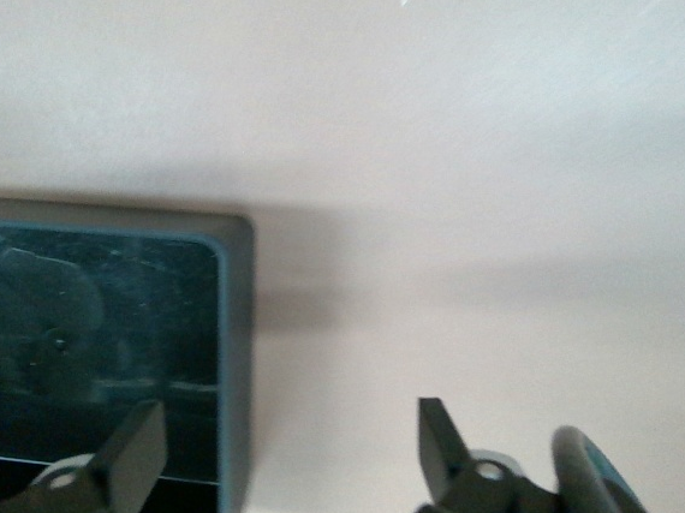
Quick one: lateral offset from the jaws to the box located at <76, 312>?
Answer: My estimate is 16.8 cm to the left.
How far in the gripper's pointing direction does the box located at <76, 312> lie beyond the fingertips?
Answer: Close to 17.8 cm.
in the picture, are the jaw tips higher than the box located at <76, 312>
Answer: No.
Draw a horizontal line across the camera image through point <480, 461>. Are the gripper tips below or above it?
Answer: The gripper tips appear above point <480, 461> in the camera image.
